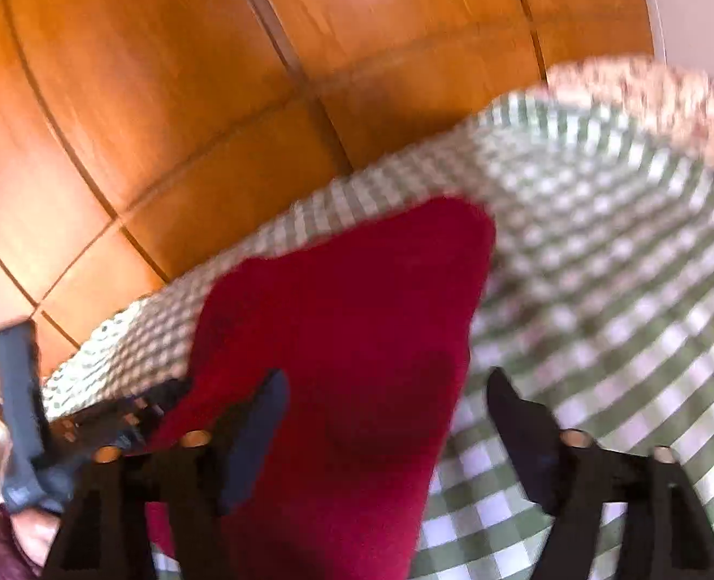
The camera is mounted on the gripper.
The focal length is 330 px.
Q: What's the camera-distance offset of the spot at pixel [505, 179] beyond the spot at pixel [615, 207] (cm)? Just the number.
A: 8.8
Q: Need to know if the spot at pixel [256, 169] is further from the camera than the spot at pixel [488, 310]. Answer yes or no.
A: Yes.
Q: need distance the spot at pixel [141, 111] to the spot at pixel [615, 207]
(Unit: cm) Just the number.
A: 59.6
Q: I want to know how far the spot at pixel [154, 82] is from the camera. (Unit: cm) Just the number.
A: 35.1
